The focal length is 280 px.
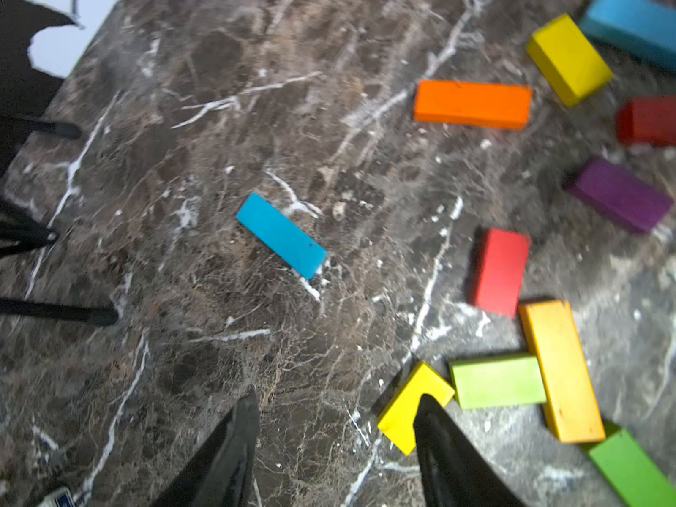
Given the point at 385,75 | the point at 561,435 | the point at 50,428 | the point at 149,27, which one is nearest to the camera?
the point at 561,435

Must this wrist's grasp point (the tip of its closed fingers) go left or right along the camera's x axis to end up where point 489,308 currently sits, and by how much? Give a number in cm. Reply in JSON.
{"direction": "right", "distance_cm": 11.9}

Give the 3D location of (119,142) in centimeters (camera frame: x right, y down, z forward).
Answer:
(-24.7, -11.8, 31.1)

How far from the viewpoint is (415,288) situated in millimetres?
247

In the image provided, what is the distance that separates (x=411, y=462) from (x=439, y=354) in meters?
0.084

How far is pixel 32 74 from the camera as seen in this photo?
1.088 ft

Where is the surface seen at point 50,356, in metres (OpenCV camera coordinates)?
(-0.313, 0.105, 0.302)

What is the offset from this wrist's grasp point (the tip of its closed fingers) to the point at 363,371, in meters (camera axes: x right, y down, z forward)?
(0.024, 0.046, 0.151)

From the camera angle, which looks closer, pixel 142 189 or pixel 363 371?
pixel 363 371

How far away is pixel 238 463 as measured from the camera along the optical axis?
0.079m

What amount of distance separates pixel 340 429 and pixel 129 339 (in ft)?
0.744

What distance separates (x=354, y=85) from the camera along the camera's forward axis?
10.70 inches

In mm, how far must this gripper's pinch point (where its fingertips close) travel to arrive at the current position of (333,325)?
159

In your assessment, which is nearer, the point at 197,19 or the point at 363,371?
the point at 363,371

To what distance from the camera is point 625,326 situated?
22.0 cm

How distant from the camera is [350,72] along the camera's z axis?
0.274 metres

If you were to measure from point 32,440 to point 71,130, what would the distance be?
0.318m

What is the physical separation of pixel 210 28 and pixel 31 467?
1.573 ft

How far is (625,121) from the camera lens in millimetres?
225

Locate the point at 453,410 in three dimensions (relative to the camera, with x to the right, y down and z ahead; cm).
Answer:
(9.2, 11.8, 23.4)

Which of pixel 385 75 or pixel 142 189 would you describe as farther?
pixel 142 189

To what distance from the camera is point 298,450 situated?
251mm

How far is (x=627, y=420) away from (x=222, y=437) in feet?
0.941

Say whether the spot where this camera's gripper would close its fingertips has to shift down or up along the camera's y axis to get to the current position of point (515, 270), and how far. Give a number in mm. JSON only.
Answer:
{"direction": "up", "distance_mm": 36}

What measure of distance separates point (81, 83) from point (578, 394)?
57.1cm

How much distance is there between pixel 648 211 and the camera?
0.693ft

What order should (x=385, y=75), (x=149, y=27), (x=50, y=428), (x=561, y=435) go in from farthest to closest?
(x=149, y=27) > (x=50, y=428) > (x=385, y=75) > (x=561, y=435)
